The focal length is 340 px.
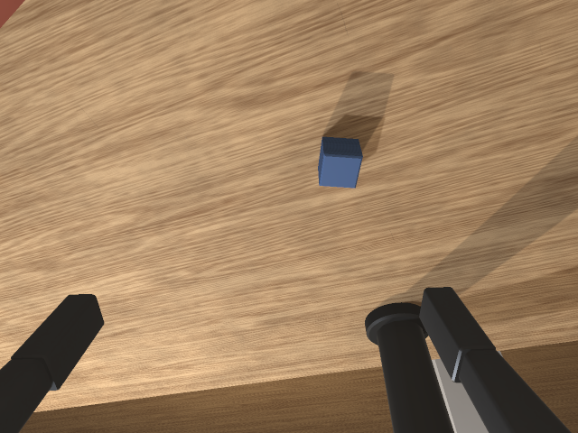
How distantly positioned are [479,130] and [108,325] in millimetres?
553

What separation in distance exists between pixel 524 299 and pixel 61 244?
591 mm

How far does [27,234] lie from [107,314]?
166 mm

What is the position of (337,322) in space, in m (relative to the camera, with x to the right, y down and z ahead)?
(0.071, 0.156, 0.504)

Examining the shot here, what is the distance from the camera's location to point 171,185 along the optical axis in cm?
34.9

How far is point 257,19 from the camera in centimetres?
24.9

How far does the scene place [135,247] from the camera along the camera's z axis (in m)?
0.411

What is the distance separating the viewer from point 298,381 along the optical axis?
242.1 cm

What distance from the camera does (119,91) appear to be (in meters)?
0.287

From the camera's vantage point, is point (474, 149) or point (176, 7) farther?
point (474, 149)

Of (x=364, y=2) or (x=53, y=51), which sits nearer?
(x=364, y=2)

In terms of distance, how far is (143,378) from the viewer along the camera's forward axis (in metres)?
0.646

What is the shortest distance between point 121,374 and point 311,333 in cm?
38.1

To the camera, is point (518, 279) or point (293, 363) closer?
point (518, 279)

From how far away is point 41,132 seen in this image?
31.4cm

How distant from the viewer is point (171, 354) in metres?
0.581

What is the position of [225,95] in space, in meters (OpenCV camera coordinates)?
(-0.053, -0.101, 0.286)
